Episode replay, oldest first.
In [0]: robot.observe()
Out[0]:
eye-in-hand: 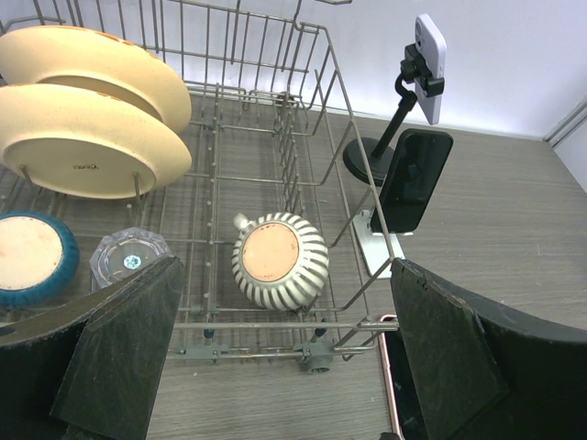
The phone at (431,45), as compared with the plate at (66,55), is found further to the right in the image.
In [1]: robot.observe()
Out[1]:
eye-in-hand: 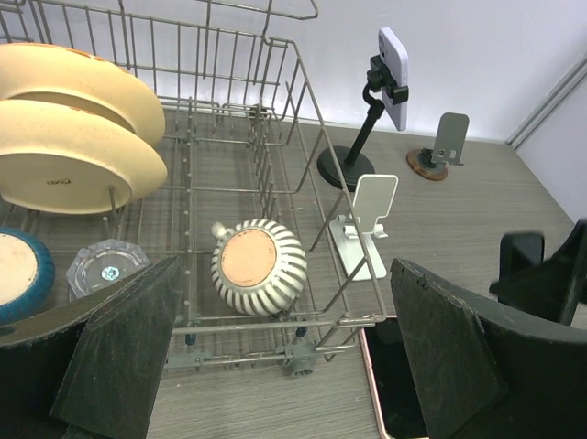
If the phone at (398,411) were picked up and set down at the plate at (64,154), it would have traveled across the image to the left.
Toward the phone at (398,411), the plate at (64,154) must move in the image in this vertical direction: down.
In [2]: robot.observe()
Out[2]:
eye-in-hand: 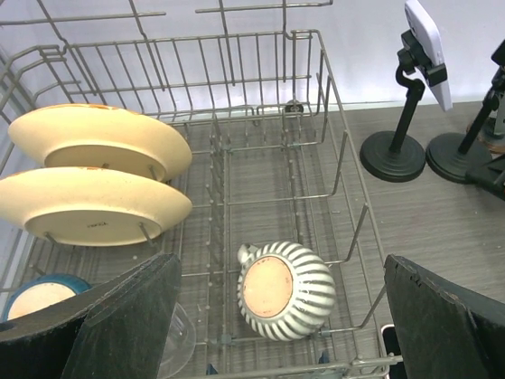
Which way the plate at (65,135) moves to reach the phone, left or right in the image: right.
